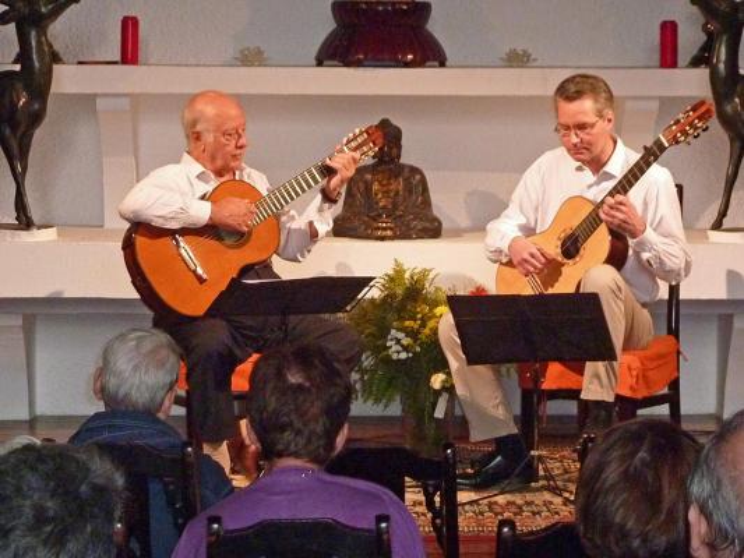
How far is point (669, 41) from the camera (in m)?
9.303
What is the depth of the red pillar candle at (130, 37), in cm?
913.7
